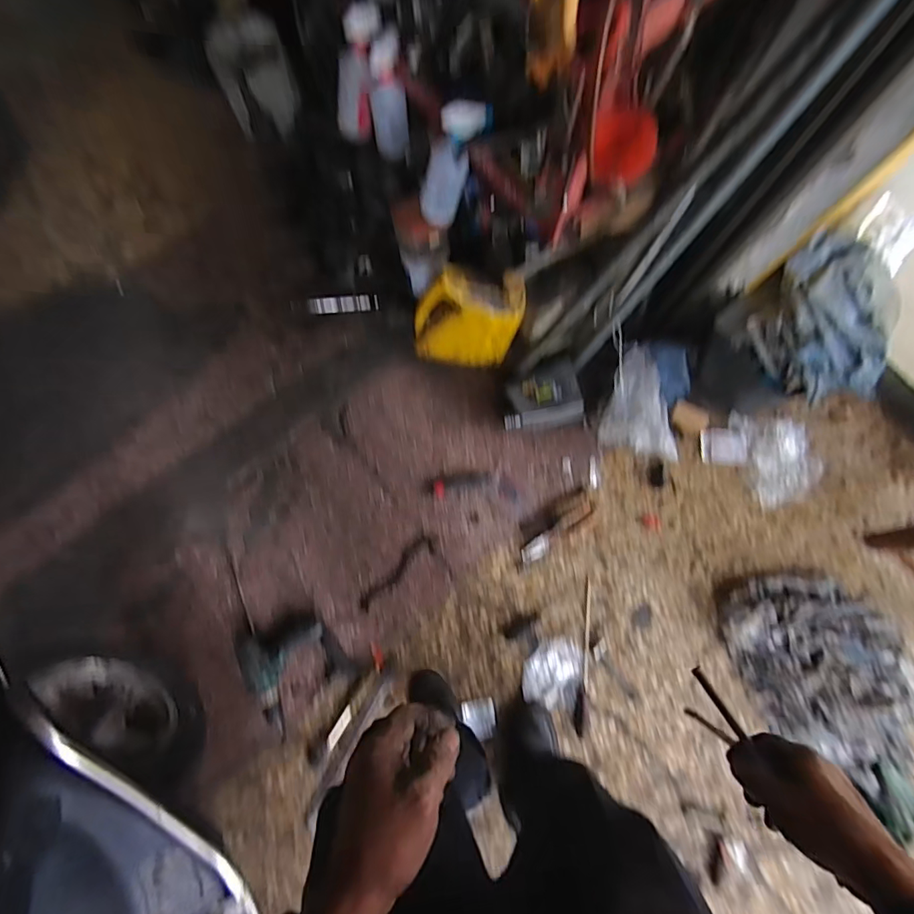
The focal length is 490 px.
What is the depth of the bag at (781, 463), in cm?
119.4
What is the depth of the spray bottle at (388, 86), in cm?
100.0
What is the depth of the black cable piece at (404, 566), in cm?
115.8
